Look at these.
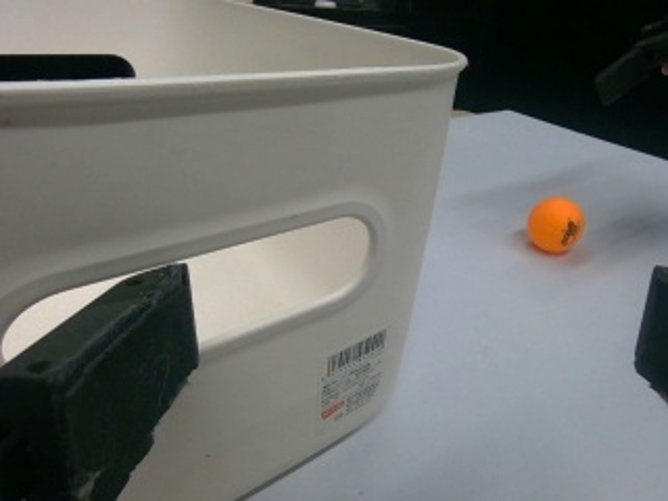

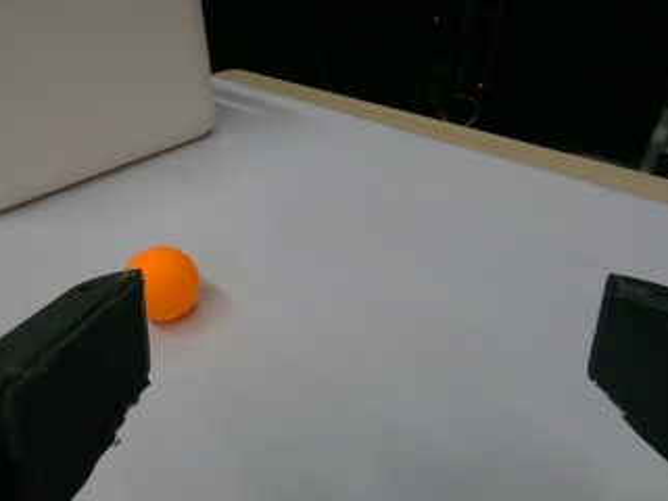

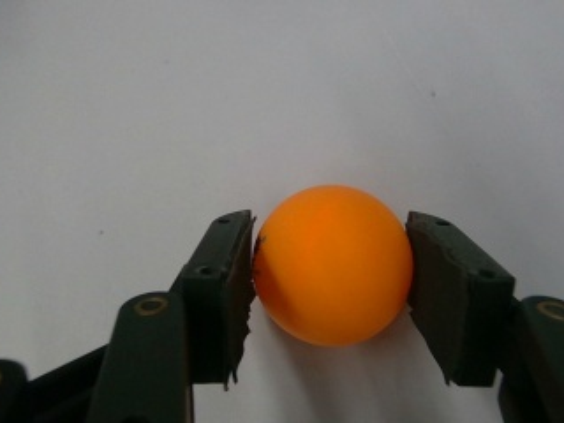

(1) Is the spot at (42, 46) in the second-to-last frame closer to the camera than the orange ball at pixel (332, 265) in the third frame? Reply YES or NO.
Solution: NO
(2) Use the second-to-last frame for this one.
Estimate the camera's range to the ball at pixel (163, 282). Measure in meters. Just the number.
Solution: 0.227
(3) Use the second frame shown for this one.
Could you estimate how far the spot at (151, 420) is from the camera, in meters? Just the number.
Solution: 0.197
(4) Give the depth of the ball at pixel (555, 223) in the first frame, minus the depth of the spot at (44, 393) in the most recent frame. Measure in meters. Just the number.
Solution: 0.249
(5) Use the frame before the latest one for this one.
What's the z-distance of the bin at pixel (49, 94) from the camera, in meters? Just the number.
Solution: 0.328
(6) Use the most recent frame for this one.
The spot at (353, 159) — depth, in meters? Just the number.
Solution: 0.126
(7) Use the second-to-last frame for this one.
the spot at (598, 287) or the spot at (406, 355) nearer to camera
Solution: spot at (406, 355)
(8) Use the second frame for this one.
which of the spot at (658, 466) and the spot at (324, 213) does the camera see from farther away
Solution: spot at (324, 213)
